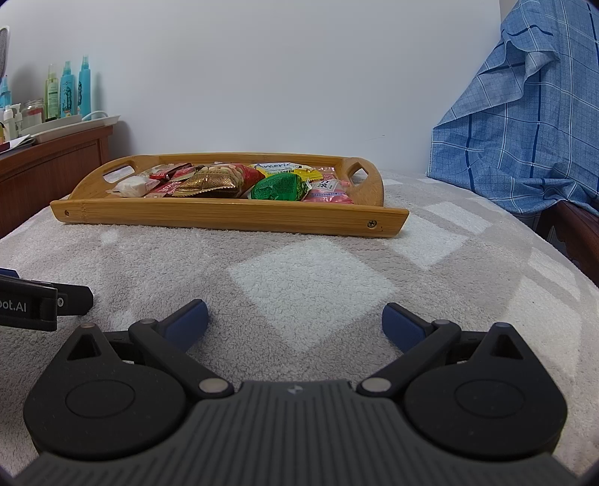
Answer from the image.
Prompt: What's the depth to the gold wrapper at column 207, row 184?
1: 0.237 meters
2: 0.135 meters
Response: 1

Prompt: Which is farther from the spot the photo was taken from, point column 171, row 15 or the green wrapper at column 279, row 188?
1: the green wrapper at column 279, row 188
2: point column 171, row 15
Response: 2

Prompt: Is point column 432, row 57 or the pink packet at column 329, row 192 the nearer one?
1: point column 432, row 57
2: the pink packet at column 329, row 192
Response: 2

